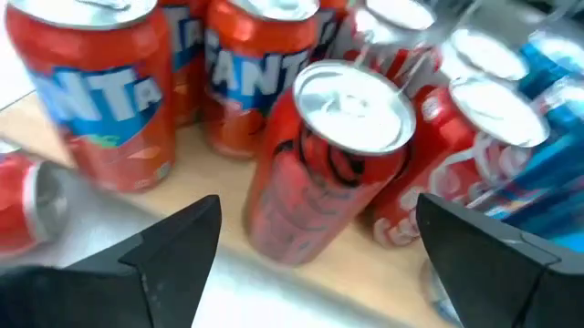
| end effector tip to the dark red cola can @ (333, 156) distance | 2.7 cm. |
